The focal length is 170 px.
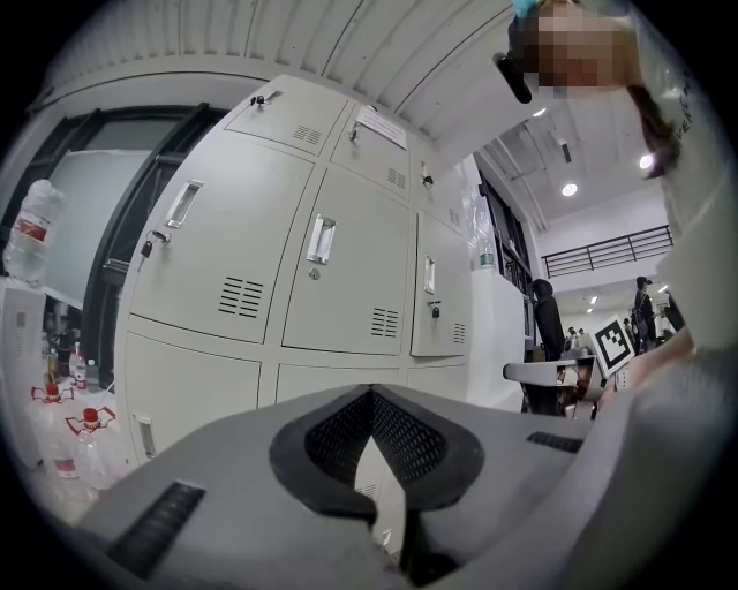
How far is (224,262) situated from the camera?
0.248 m

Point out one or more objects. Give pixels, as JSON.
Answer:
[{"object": "office chair", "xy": [552, 373]}]

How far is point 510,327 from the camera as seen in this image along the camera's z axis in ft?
2.149

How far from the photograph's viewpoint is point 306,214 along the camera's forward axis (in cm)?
33.3

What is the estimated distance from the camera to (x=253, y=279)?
271 millimetres

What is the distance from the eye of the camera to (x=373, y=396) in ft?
0.338

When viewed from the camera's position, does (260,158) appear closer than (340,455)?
No

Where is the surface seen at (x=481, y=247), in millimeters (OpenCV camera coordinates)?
(555, -243, 769)

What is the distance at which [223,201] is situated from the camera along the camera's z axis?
0.251 meters

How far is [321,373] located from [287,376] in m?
0.062

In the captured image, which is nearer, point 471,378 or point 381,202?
point 381,202

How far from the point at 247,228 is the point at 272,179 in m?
0.131

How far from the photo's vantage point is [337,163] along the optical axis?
390mm

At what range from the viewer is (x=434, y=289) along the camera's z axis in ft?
1.553

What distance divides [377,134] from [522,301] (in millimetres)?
1105

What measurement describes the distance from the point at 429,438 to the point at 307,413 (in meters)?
0.053

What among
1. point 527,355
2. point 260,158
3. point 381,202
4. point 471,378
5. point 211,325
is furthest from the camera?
point 527,355

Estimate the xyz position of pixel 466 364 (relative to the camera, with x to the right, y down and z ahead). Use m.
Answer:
(0.333, 0.241, 0.537)
